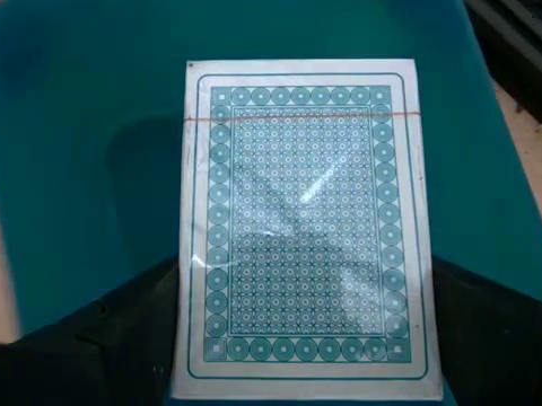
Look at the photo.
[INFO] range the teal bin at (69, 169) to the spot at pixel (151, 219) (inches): 1.5
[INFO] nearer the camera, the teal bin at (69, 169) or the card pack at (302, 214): card pack
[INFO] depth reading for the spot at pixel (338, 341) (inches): 3.5
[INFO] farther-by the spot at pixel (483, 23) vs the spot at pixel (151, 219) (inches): 0.9
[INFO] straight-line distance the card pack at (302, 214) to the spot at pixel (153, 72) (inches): 4.0
